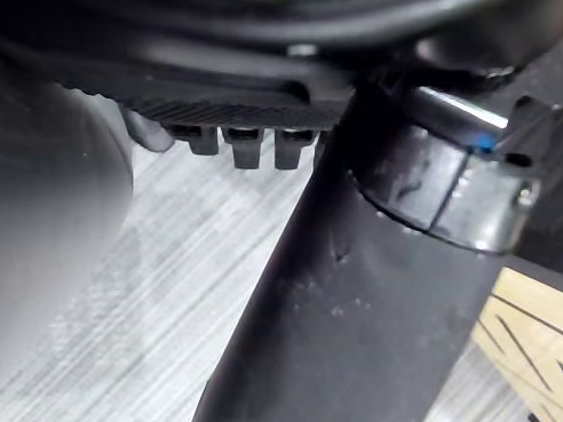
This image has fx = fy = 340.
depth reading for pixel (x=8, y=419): 25.2 inches
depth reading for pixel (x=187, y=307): 26.2 inches
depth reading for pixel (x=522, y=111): 2.1 inches
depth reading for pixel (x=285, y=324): 2.3 inches
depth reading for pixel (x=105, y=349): 25.7 inches
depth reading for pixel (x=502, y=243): 2.1 inches
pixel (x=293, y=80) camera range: 2.1 inches
